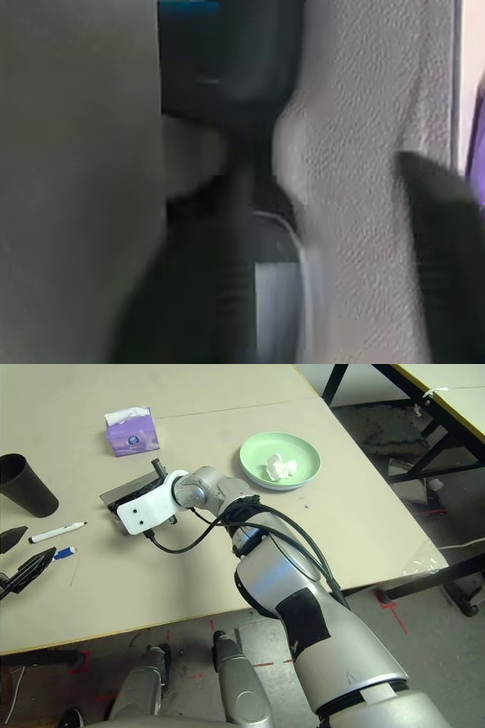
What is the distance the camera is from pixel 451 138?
0.15m

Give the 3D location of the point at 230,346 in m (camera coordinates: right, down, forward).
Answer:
(-0.001, 0.020, 0.089)

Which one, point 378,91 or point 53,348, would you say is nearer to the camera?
point 53,348

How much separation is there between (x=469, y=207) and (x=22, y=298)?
0.08 m

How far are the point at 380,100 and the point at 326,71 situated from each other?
0.055 ft

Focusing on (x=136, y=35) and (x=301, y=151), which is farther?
(x=301, y=151)

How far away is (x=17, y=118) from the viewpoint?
0.399 ft

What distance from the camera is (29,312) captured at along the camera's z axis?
0.13m

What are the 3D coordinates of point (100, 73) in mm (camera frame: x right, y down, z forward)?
(-23, -18, 115)

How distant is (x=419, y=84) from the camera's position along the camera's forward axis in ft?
0.51

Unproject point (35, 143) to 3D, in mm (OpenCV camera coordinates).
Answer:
(-35, -7, 121)

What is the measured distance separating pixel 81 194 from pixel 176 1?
41 millimetres

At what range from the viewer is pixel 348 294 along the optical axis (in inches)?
6.86

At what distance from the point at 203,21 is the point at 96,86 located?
31mm

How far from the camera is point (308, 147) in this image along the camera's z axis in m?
0.18

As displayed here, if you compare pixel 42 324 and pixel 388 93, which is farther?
pixel 388 93

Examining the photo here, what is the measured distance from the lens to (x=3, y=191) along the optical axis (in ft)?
0.42

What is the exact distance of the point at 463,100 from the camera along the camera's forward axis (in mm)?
299

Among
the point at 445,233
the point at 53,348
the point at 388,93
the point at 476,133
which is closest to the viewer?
the point at 445,233

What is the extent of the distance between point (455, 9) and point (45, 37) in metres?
0.08

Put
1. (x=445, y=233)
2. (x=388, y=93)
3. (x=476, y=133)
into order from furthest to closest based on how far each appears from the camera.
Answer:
(x=476, y=133) → (x=388, y=93) → (x=445, y=233)

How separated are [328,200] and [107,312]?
72 mm

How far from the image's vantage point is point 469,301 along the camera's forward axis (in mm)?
91
